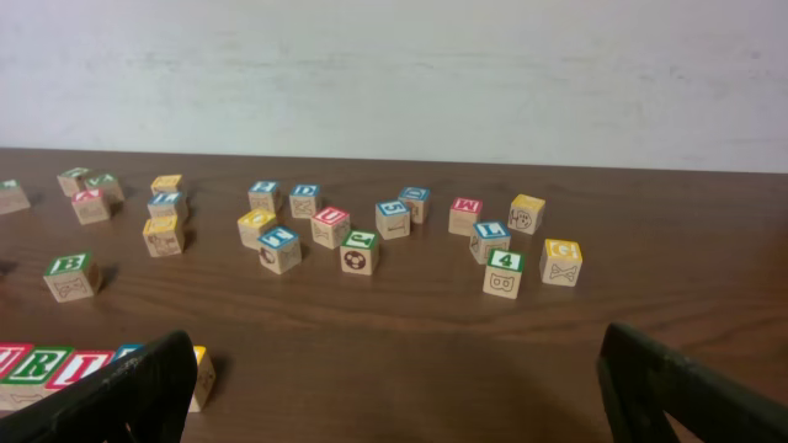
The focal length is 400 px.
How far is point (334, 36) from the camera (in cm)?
54.7
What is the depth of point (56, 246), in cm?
42.9
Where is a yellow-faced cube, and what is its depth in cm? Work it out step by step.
Position in the image: (526, 211)
Endpoints: (509, 210), (542, 218)
Apparent size = √((542 - 509)² + (218 - 210)²) = 34 px
True size ≈ 3.5 cm
Distance from the camera = focal length × true size / apparent size = 400 × 3.5 / 34 = 41.2 cm
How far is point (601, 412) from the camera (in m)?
0.262
